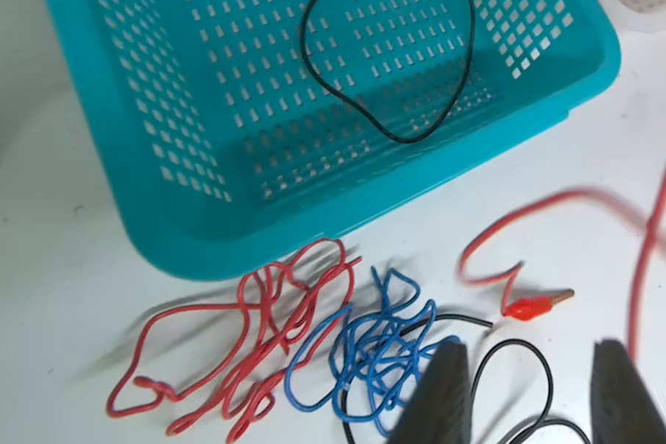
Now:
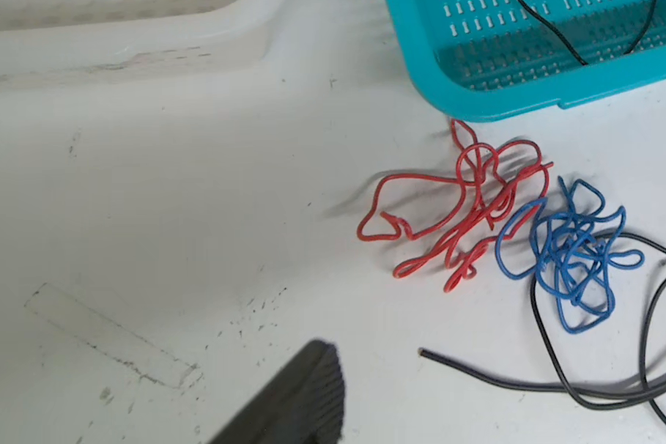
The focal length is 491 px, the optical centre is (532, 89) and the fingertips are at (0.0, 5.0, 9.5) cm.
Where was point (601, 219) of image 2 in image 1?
[411, 315]
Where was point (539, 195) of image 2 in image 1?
[343, 301]
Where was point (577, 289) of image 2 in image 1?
[390, 394]
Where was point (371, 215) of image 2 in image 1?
[125, 381]
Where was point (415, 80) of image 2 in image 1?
[144, 251]
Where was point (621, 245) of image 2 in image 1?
[437, 331]
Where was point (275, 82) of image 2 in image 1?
out of view
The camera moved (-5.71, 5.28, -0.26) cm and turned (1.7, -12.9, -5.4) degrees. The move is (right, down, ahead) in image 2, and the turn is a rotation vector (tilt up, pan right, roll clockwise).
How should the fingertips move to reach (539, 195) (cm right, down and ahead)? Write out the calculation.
Match in image 1: (343, 301)
Lens distortion: small
Without the rotation = (343, 301) rotated by (-1.7, 12.9, 5.4) degrees = (442, 292)
Disparity in x = 442 − 539 = -97 px
Pixels from centre = 442 − 532 = -90 px
Depth = (focal length × move right − pixels from centre × move ahead) / disparity = (491 × (-5.71) − (-90) × (-0.26)) / (-97) = (-2803.61 − 23.4) / (-97) = -2827.01 / (-97) = 29.1 cm
Right of the camera ≈ 0.4 cm
Down from the camera ≈ 5.9 cm
From the fingertips = (right, down, depth) − fingertips = (0.4, 5.9, 29.1) − (0.0, 5.0, 9.5) = (0.4, 0.9, 19.6) cm
Would closing now pinch that exact spot? no
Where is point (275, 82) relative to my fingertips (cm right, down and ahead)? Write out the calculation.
Match in image 1: out of view, so can't triangulate
Depth ≈ 30.4 cm
Right of the camera = (x − centre x) × depth / focal length = (275 − 532) × 30.4 / 491 = -15.9 cm
Down from the camera = (y − centre y) × depth / focal length = (82 − 89) × 30.4 / 491 = -0.4 cm
From the fingertips = (right, down, depth) − fingertips = (-15.9, -0.4, 30.4) − (0.0, 5.0, 9.5) = (-15.9, -5.4, 20.9) cm
Would closing now pinch that exact spot? no
